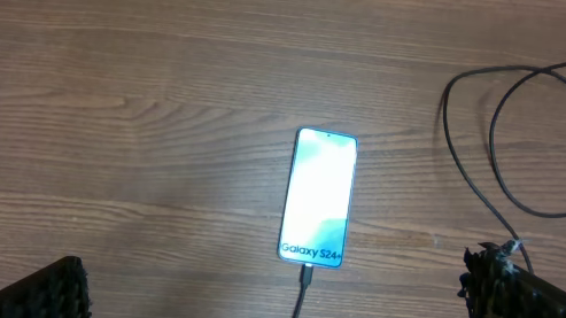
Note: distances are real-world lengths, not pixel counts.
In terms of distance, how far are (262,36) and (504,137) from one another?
346 millimetres

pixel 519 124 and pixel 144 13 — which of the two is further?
pixel 519 124

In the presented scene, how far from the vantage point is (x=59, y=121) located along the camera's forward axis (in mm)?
423

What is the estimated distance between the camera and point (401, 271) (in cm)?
45.6

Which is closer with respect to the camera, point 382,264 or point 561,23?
point 382,264

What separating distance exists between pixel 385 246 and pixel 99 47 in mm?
424

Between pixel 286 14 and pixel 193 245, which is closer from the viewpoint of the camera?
pixel 193 245

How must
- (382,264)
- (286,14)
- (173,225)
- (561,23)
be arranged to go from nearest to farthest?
(173,225)
(382,264)
(286,14)
(561,23)

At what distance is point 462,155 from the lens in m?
0.49

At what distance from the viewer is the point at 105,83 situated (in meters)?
0.44

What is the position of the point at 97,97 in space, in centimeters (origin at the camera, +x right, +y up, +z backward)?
(-22.3, 7.4, -43.4)

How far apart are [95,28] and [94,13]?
0.068 ft

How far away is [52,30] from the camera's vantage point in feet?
1.44

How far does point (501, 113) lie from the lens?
50.8cm

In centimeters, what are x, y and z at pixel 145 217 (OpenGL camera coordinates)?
(-15.7, -6.7, -42.1)

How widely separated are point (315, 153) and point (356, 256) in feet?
0.43

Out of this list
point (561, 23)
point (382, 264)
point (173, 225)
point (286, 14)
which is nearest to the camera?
point (173, 225)

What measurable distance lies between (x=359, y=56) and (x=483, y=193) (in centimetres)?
23.6

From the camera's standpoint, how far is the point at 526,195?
49.4cm

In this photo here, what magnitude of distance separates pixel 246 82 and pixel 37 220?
28.7 centimetres

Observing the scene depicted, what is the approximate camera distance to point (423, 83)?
0.50 m

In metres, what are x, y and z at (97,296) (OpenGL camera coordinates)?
(-0.203, -0.150, -0.402)

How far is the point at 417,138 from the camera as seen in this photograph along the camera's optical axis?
0.48 m
